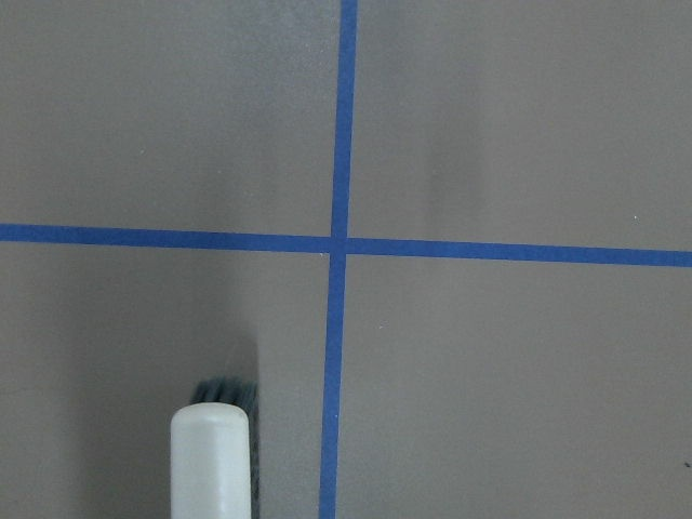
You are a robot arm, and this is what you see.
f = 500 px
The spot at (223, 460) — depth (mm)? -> 243 millimetres
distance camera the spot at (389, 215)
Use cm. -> 30.1 centimetres
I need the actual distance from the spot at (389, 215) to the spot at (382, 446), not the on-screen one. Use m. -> 0.140 metres
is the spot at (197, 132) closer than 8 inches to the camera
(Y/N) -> N
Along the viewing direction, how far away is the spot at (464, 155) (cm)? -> 30.3 centimetres
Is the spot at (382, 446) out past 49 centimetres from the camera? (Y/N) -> N
